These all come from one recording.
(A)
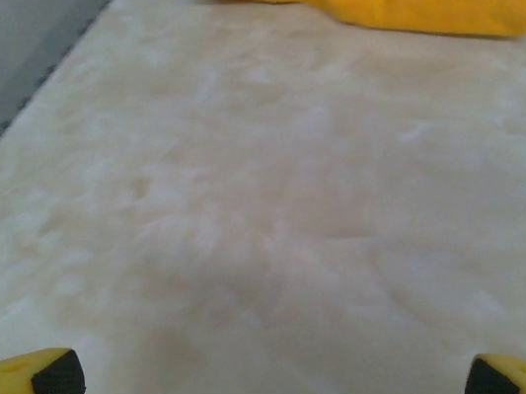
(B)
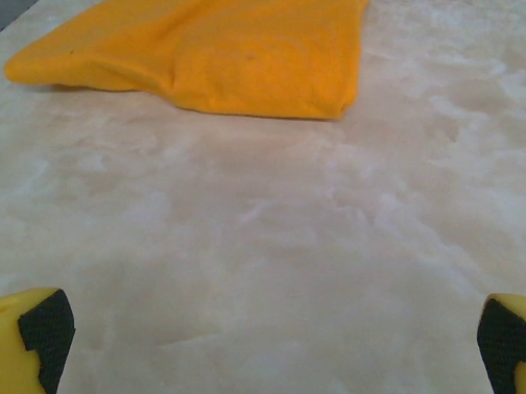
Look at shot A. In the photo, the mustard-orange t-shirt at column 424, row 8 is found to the right of the gripper.
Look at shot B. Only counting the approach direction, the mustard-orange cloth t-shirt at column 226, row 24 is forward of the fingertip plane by 17.5 cm.
